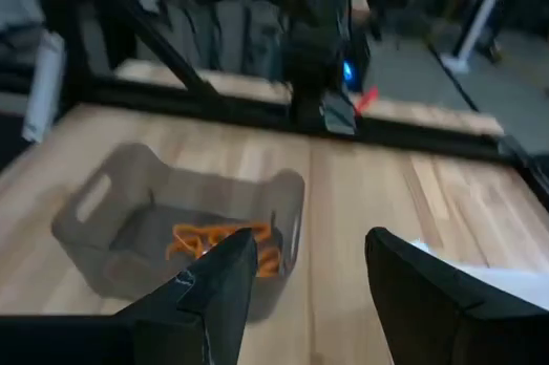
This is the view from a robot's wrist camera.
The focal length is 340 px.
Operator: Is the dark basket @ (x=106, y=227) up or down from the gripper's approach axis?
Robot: down
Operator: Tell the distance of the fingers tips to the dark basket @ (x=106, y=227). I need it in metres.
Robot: 0.296m
